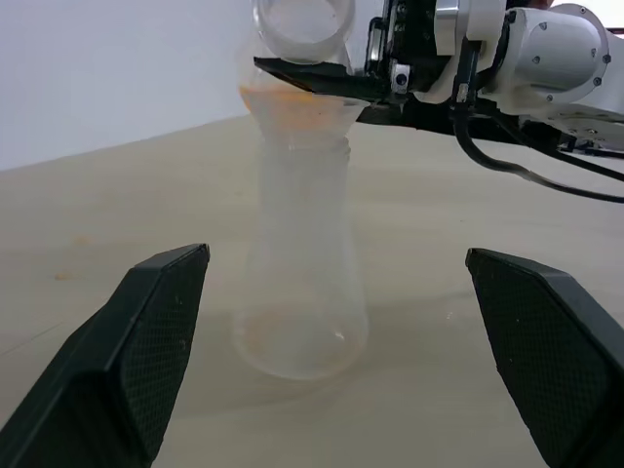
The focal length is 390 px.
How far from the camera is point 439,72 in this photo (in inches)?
8.29

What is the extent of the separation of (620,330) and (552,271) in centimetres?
1.7

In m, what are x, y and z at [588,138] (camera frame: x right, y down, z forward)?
(0.191, -0.067, 0.262)

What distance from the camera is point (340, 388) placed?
211 mm

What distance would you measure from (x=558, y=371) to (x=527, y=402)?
0.01m

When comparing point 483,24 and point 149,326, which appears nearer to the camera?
point 149,326

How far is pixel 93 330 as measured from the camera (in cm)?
6.1

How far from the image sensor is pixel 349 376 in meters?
0.22

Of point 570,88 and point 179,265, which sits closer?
point 179,265

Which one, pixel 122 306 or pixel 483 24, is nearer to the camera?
pixel 122 306

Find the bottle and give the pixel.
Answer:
[297,284]

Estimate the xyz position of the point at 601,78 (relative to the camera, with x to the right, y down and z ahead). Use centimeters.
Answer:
(16.7, -9.1, 21.9)

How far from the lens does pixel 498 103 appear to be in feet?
0.79

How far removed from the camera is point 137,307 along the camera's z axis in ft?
0.21

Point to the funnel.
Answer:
[301, 113]

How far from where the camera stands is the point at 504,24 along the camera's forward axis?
0.21 m

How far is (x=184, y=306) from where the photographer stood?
0.272ft

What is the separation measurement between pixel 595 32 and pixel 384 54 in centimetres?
12.1

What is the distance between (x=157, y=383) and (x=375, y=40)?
0.21 m
